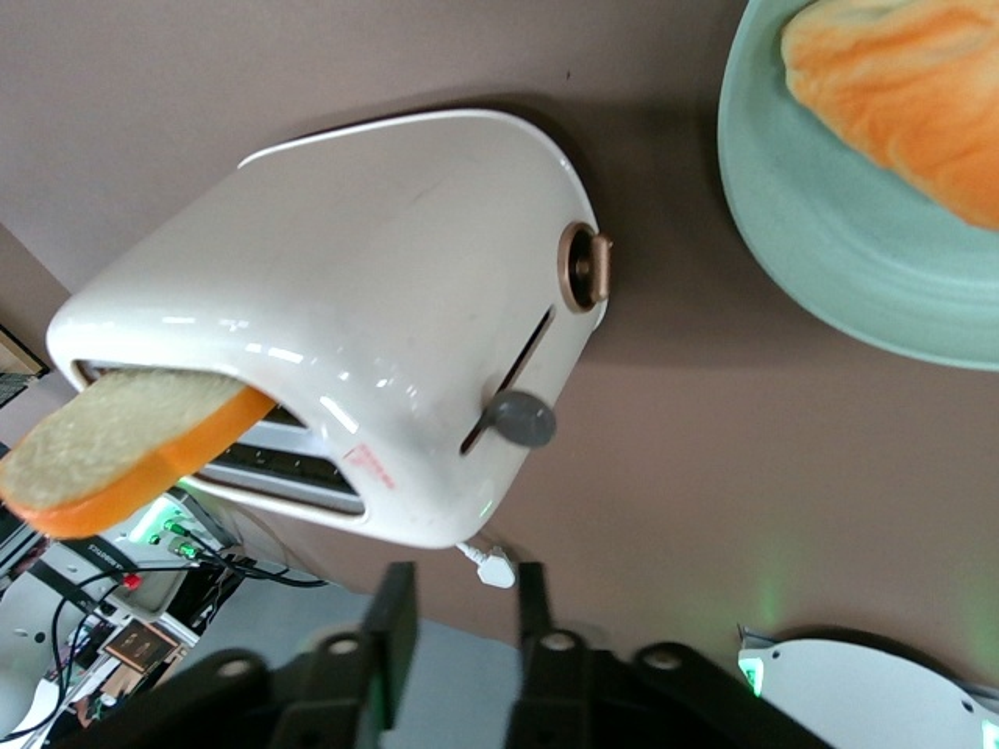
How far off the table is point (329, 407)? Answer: 16.2 centimetres
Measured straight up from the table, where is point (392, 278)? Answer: 12.6 centimetres
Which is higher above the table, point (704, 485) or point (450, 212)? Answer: point (450, 212)
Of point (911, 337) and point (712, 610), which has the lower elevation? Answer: point (712, 610)
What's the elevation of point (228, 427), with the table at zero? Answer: 17.2 centimetres
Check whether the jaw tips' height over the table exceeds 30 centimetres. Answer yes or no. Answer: no
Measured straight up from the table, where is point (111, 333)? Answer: 15.9 centimetres
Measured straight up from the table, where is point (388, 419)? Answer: 15.8 centimetres
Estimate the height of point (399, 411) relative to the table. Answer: 15.5 centimetres
